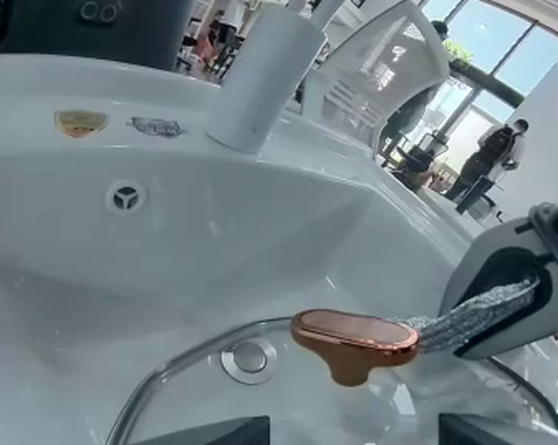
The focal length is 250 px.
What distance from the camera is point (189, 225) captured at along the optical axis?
217 millimetres

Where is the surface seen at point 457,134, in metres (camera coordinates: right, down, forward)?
(3.228, -1.904, 4.022)

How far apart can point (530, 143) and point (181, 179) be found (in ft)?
16.257

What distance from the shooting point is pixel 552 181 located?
99.06 inches

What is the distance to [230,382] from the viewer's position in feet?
0.707

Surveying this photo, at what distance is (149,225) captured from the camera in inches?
7.68

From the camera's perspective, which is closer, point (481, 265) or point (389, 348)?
point (389, 348)

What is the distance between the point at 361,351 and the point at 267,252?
0.613ft

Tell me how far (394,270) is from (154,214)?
0.907 ft

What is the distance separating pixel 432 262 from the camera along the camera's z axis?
272mm

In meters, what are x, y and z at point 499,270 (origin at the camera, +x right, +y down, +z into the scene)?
(0.169, 0.028, 0.142)

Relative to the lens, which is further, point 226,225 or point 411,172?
point 411,172

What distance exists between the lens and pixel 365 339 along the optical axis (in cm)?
11.0

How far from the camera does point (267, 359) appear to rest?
0.248 metres

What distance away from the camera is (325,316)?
0.439 ft

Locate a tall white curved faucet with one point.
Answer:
[260, 85]

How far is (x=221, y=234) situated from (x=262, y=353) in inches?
5.29

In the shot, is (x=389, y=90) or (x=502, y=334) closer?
(x=502, y=334)
